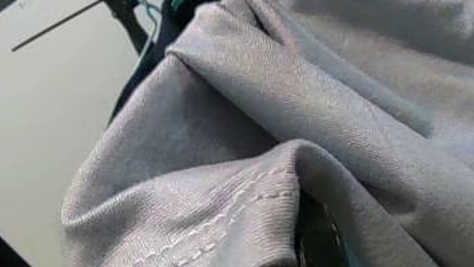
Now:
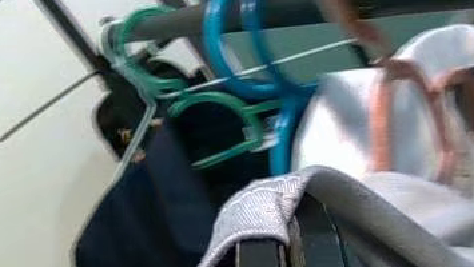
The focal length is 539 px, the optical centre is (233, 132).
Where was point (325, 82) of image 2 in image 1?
out of view
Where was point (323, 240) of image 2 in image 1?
on the gripper
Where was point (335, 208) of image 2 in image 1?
on the gripper
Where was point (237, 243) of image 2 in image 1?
on the gripper
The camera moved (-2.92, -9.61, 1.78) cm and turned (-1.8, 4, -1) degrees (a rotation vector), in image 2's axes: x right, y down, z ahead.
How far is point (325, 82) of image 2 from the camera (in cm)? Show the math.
Same point in image 1: out of view, so can't triangulate
Depth ≈ 20.9 cm
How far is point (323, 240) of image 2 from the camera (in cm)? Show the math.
Same point in image 1: it moves with the camera, so can't triangulate
Depth ≈ 8.3 cm
